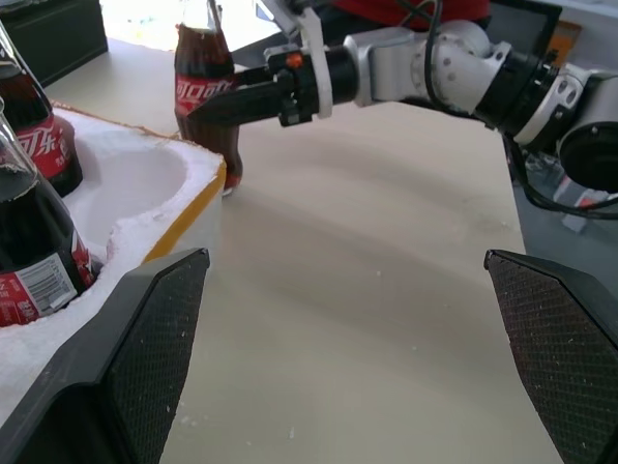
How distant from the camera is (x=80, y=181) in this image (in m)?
0.27

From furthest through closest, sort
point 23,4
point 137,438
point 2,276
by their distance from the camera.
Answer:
point 23,4 → point 2,276 → point 137,438

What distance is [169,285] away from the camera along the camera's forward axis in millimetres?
78

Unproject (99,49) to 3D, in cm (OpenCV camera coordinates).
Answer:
(-32.7, -28.6, 63.4)

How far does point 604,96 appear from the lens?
28.8 cm

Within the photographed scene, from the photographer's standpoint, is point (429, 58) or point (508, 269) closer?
point (508, 269)

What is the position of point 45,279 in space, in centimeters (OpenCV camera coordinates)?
(-10.9, 2.0, 16.8)

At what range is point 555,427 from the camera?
0.07 m

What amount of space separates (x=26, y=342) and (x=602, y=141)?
0.35 meters

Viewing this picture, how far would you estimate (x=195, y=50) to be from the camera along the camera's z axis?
0.981 ft

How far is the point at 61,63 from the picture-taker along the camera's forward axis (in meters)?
0.55

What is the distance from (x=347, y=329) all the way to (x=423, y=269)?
3.86 inches

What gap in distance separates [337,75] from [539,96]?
0.502 ft

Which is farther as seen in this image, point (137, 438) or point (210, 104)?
point (210, 104)

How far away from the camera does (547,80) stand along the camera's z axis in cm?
30.1

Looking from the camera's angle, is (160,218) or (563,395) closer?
(563,395)

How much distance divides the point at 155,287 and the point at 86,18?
0.68m

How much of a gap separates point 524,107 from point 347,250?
0.580ft

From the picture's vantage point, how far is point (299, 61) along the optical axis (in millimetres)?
317

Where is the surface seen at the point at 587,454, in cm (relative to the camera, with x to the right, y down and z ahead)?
(4.5, 3.6, 6.5)

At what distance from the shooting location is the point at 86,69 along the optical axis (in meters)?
0.58

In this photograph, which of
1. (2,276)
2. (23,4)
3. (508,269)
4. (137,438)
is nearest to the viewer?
(137,438)

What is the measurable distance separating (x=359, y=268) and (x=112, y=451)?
28.5 cm
